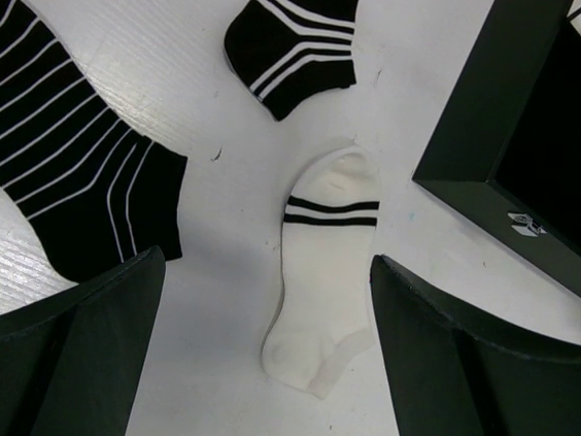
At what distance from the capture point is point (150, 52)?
0.816 feet

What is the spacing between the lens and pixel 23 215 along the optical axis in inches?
9.07

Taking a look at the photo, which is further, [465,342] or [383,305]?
[383,305]

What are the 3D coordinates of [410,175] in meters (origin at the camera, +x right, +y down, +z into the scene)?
(0.101, -0.036, 0.342)

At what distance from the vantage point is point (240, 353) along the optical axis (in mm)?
297

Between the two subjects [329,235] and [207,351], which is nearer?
[207,351]

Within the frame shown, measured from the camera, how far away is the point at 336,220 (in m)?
0.311

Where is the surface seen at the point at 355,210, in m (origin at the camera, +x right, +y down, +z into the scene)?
(0.051, -0.006, 0.315)

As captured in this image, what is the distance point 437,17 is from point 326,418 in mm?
347

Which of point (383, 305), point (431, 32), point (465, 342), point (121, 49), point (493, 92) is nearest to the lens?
point (465, 342)

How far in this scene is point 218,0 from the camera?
0.262m

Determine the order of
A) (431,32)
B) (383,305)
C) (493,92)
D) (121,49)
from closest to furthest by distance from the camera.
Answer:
(383,305)
(121,49)
(493,92)
(431,32)

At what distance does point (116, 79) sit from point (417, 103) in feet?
0.762

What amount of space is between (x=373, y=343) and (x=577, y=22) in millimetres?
324

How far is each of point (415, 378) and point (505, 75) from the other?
0.923 ft

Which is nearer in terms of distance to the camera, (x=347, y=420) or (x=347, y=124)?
(x=347, y=124)

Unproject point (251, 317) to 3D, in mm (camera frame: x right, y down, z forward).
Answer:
(-29, 74, 298)

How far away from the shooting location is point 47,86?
225 millimetres

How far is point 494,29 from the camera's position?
13.31 inches

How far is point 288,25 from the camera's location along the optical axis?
0.278 meters

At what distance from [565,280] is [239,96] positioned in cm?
37.9

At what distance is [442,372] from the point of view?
8.4 cm

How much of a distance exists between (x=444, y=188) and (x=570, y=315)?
0.267 m
